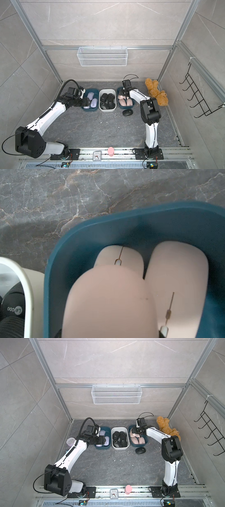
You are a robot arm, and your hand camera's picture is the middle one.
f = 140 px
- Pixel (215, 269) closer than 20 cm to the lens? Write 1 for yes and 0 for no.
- 1
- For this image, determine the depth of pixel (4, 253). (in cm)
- About 21.6 cm.
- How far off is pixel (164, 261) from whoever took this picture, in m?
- About 0.141 m.
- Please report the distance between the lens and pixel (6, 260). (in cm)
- About 13.4 cm.
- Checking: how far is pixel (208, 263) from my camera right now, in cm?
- About 14.1 cm.
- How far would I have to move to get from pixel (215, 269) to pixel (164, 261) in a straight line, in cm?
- About 4.8 cm.
